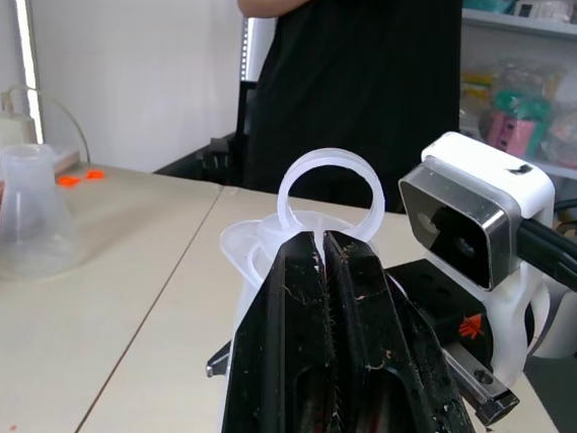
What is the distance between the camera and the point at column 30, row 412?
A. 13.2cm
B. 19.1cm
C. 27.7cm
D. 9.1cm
C
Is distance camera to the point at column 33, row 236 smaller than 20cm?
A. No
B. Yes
A
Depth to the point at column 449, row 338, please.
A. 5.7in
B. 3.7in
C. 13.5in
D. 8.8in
A
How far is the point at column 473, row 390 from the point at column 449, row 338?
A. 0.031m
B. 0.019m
B
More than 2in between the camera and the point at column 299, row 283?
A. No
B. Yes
B
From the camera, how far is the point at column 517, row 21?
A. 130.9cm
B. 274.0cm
A
